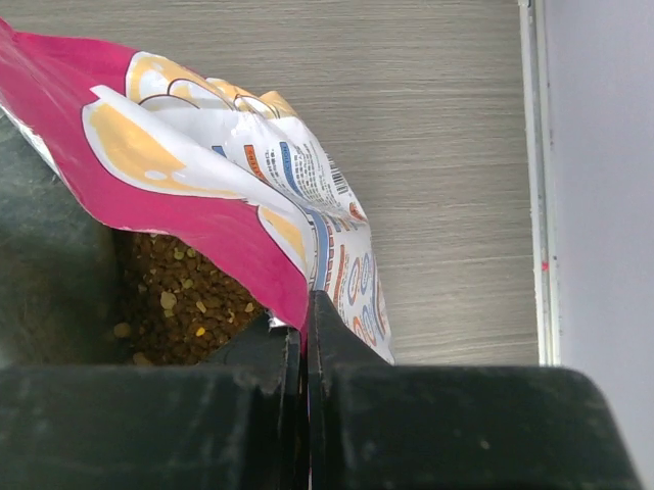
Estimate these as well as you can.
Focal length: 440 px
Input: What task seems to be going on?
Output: The gripper seems to be handling an open bag of small brown pellets.
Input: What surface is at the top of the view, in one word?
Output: Floor
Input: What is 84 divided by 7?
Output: 84 divided by 7 is 12.
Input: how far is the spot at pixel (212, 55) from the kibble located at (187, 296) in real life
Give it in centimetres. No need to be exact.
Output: approx. 24 cm
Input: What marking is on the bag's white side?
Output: Printed text and a barcode
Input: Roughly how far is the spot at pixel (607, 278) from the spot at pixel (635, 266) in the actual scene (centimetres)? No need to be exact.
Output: approx. 3 cm
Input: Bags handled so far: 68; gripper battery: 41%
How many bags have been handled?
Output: So far, 68 bags have been handled.
